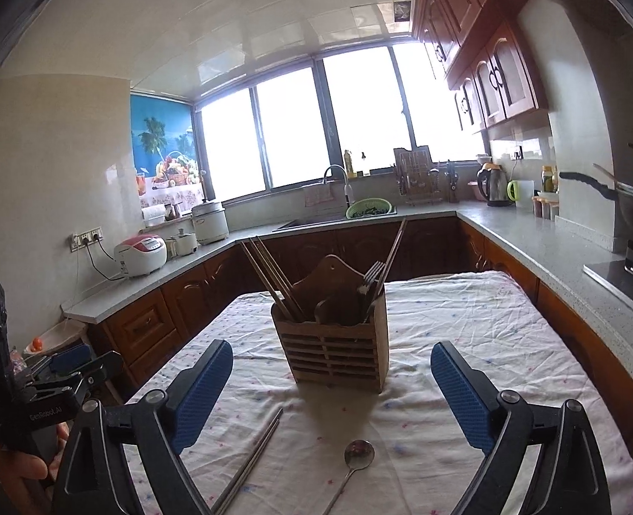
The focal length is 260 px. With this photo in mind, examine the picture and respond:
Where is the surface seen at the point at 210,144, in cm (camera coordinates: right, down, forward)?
(-111.5, -118.4, 240.6)

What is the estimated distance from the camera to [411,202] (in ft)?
5.656

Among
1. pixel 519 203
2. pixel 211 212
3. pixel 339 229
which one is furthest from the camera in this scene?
pixel 211 212

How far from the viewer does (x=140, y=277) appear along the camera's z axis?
4.036 ft

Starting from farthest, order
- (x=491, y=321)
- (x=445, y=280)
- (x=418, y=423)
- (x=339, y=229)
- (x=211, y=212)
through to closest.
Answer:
(x=211, y=212), (x=339, y=229), (x=445, y=280), (x=491, y=321), (x=418, y=423)

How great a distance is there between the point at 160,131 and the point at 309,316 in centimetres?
236.0

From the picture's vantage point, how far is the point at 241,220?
2.382 meters

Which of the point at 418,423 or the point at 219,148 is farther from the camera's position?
the point at 219,148

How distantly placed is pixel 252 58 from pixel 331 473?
257.6 centimetres

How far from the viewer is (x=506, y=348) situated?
1.057 feet

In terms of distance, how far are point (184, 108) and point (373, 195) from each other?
209.0 centimetres

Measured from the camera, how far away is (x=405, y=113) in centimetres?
185.5

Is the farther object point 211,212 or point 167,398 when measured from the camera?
point 211,212

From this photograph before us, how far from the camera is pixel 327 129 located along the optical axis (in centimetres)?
207.4

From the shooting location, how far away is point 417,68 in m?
1.700

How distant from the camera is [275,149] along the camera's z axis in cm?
227.4

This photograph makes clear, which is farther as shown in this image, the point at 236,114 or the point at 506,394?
the point at 236,114

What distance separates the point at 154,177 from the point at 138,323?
1.407 m

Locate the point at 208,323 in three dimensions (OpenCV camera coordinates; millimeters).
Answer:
(-636, 377, 1411)

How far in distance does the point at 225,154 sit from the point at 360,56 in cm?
159.9

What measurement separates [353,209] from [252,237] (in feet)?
2.338

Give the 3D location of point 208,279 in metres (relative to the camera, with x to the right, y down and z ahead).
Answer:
(-0.644, 0.123, 1.465)

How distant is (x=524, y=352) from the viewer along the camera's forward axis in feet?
0.968
